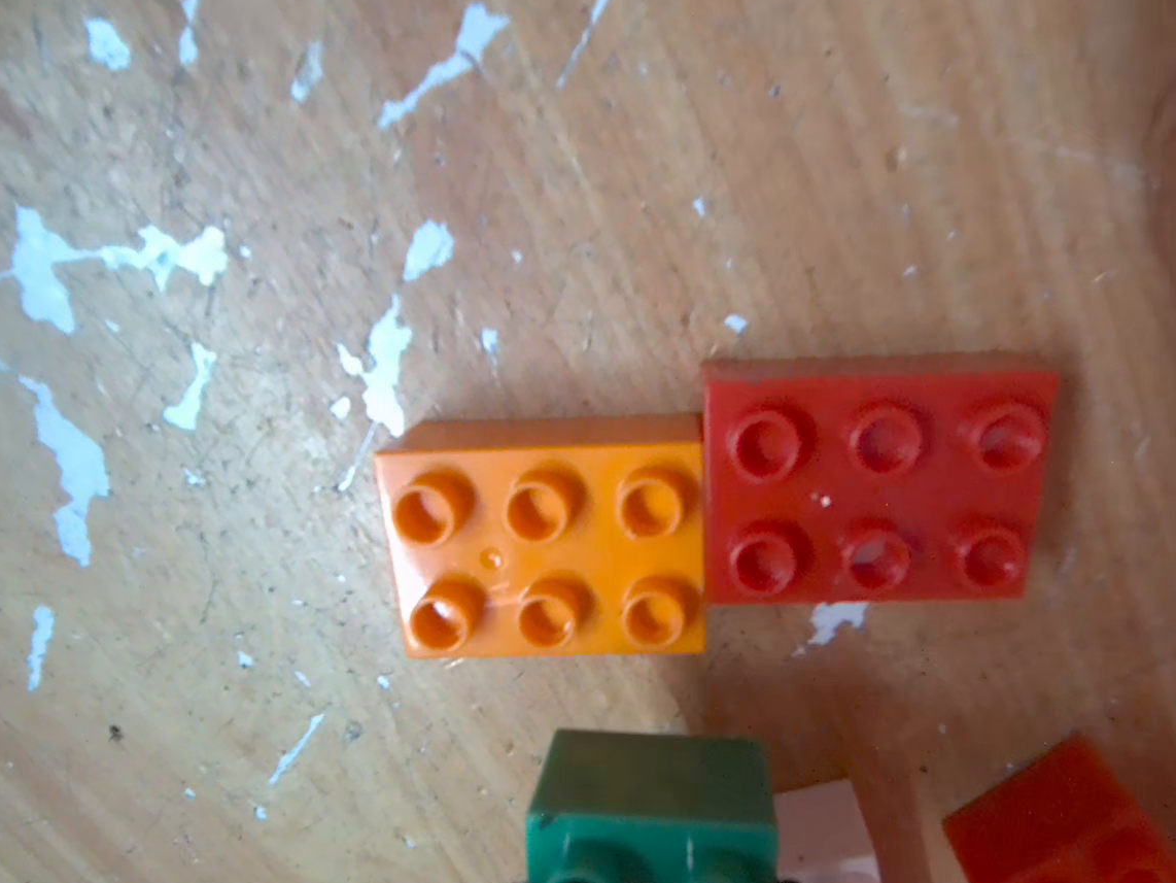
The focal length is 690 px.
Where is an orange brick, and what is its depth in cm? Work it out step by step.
Pixel: (540, 515)
Endpoints: (388, 540), (701, 533)
Span in the image = sqrt((701 - 388)^2 + (540 - 533)^2) = 313 px
Physical span ≈ 4.6 cm
Depth = focal length * physical span / span in the image = 690 * 4.6 / 313 = 10.1 cm
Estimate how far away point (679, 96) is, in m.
0.10
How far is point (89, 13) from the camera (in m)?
0.10
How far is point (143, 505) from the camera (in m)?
0.12
